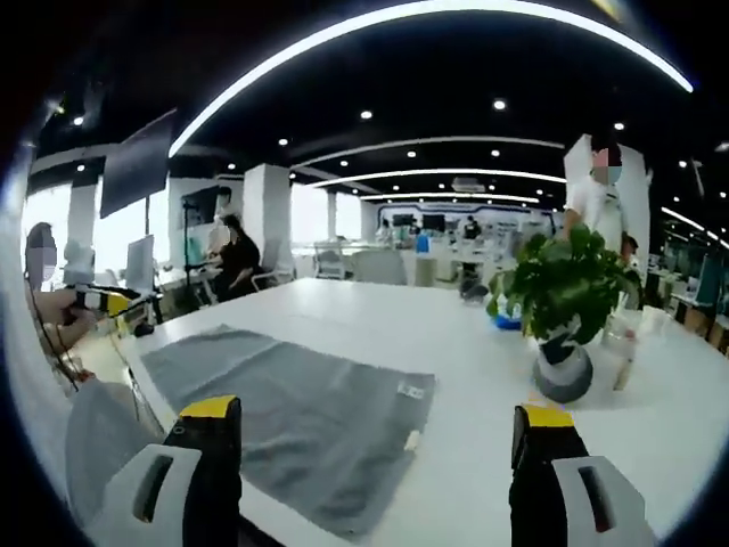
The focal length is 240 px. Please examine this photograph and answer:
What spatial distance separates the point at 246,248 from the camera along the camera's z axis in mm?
2192

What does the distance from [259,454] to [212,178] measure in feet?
17.199

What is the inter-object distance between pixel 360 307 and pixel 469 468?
0.733 meters

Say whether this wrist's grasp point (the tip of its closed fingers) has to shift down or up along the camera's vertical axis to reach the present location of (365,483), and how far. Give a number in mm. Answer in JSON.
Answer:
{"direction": "down", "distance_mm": 171}

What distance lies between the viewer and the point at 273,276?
8.120 feet

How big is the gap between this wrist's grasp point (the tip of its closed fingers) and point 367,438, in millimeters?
229

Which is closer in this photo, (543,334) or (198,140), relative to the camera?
(543,334)

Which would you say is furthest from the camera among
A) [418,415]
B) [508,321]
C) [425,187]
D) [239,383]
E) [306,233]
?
[425,187]

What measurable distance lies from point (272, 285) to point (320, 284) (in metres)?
1.375

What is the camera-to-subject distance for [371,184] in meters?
5.724

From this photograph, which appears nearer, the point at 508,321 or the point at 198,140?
the point at 508,321

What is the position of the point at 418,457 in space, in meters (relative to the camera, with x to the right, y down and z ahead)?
(0.059, 0.218, 0.256)

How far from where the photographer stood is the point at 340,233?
5691 mm

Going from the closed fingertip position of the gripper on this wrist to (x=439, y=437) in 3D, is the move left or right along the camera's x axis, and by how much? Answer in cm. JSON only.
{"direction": "right", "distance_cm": 8.3}

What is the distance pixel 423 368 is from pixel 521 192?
683.5cm

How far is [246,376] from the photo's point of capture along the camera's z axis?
1.416 ft

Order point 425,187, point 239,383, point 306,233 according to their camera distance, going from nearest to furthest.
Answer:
point 239,383 < point 306,233 < point 425,187

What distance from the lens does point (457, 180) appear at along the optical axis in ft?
17.459

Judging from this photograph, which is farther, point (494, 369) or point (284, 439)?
point (494, 369)

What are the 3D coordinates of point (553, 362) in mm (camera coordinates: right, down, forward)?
(337, 136, 345)

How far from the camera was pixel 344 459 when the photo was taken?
0.836 ft

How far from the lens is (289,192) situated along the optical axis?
13.394 ft

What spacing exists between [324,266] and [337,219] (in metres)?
2.894

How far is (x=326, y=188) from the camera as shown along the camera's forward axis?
5561 millimetres

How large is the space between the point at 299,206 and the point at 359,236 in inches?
65.45

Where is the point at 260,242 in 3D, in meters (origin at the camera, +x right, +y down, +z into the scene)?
(-1.898, -0.817, 3.687)

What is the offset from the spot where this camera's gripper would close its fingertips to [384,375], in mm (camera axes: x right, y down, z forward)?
(11, 115, 334)
